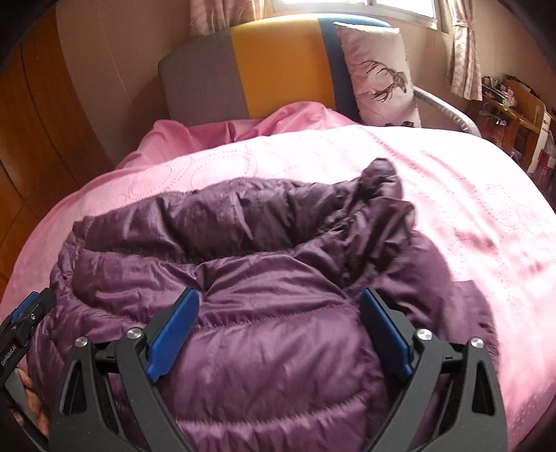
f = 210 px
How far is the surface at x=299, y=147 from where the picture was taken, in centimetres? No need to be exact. About 34cm.
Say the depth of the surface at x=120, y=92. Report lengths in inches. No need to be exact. About 35in.
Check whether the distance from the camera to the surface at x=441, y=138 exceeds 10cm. Yes.
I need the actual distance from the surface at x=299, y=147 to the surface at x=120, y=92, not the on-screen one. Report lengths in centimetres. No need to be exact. About 141cm.
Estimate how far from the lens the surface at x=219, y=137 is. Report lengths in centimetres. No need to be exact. About 85cm.
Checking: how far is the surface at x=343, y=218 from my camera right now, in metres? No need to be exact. About 0.17m.
